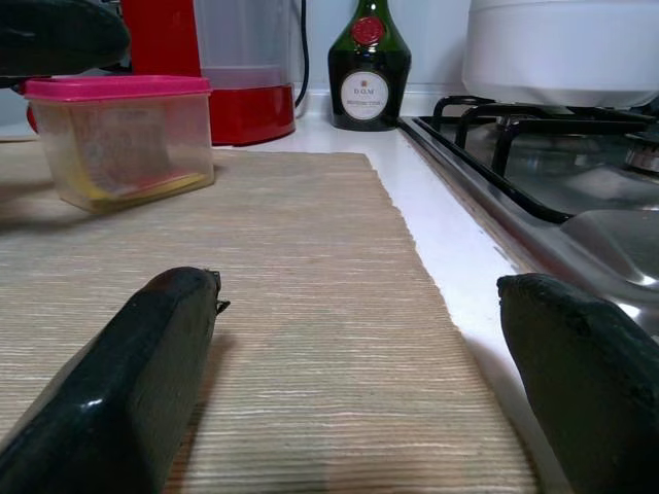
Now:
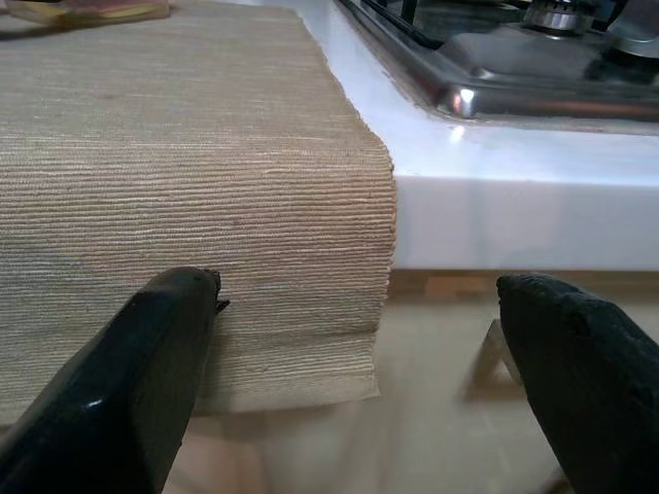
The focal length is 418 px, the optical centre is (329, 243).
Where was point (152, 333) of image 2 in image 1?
on the gripper
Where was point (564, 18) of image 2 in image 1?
out of view
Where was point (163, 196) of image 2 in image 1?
out of view
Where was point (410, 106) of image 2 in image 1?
hidden
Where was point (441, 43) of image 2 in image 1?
[563, 217]
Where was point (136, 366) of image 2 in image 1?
on the gripper
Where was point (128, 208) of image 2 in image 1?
out of view
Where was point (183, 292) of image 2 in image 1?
on the gripper
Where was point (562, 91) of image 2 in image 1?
out of view
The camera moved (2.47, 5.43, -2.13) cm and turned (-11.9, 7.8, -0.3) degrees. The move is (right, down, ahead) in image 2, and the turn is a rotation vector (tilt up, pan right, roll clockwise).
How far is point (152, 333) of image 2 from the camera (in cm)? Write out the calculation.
Same point in image 1: it moves with the camera, so can't triangulate
Depth ≈ 6.7 cm
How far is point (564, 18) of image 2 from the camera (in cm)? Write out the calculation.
Same point in image 1: out of view, so can't triangulate
Depth ≈ 29.3 cm
